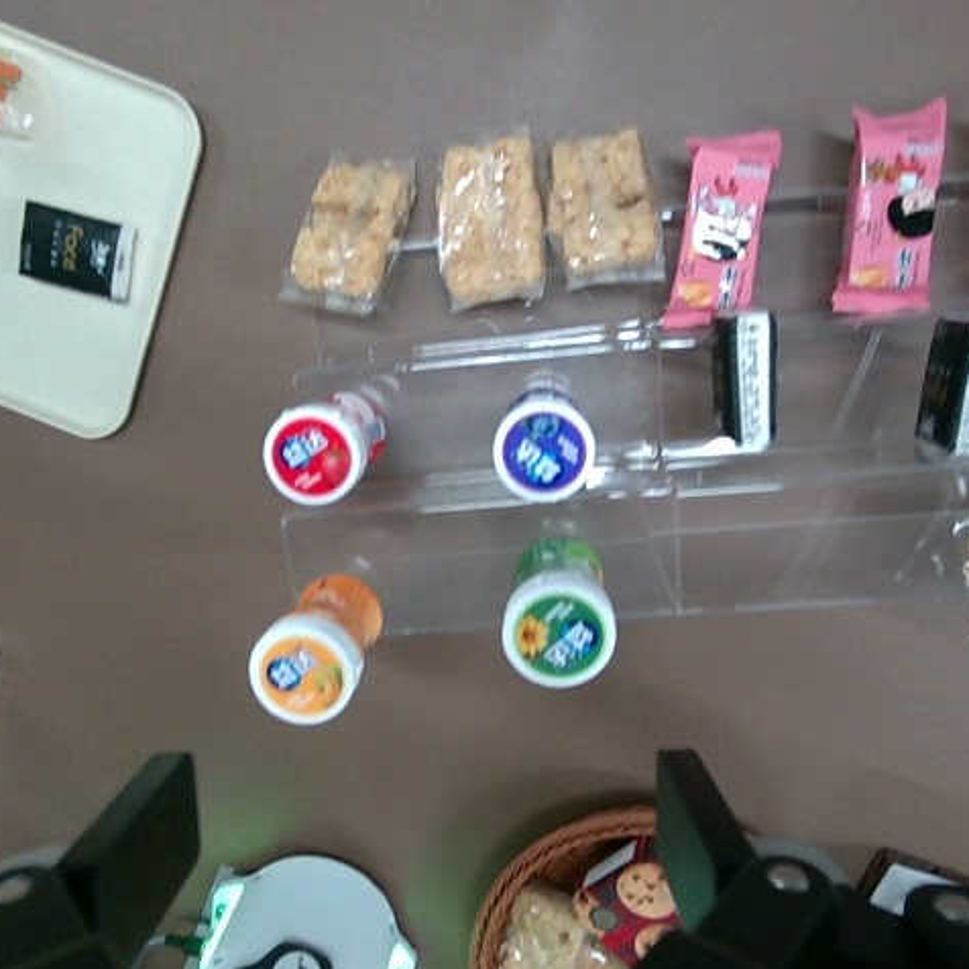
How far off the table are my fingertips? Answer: Roughly 17.6 inches
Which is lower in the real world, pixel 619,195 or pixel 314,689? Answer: Pixel 619,195
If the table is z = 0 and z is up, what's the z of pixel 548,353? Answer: Roughly 0.0 inches
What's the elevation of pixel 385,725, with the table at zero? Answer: Roughly 0.0 inches
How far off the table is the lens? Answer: Roughly 23.1 inches
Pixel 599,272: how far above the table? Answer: Roughly 2.1 inches
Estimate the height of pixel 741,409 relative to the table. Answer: Roughly 5.6 inches
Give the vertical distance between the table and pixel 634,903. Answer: Roughly 3.1 inches
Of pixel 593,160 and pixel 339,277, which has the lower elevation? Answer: Pixel 593,160
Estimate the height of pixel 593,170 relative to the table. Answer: Roughly 1.2 inches
